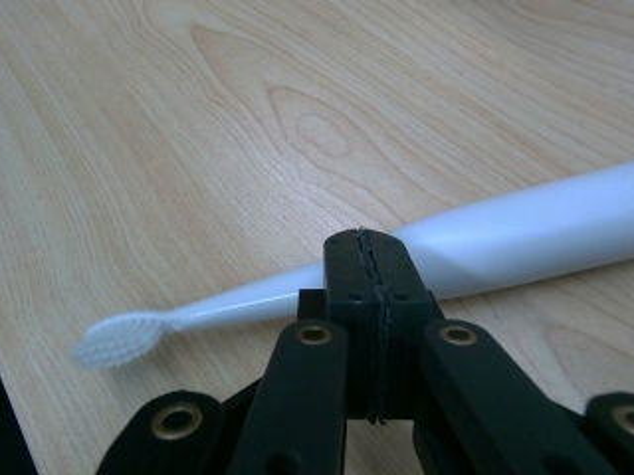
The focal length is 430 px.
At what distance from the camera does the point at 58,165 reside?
169 millimetres

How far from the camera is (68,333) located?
0.14 meters

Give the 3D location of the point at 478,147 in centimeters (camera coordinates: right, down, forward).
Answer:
(5.4, -3.0, 14.2)

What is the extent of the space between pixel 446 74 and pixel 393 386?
0.405ft

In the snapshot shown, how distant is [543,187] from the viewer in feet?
0.39

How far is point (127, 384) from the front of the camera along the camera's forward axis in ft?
0.42

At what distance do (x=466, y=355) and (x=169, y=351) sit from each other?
94mm

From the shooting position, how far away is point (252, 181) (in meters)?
0.15

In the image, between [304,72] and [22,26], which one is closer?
[304,72]

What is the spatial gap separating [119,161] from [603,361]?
17.0 cm

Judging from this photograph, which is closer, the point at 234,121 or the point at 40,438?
the point at 40,438

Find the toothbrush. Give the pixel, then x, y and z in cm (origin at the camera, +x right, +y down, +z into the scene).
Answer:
(539, 224), at (5.8, -0.3, 11.1)

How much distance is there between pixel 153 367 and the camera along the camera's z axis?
128 millimetres

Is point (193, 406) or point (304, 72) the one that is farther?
point (304, 72)

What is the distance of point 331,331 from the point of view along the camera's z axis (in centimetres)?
7.1

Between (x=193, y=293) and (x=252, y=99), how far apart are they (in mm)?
79

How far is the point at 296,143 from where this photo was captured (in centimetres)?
15.5

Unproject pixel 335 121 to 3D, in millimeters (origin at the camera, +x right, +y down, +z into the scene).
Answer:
(7, -42, 156)
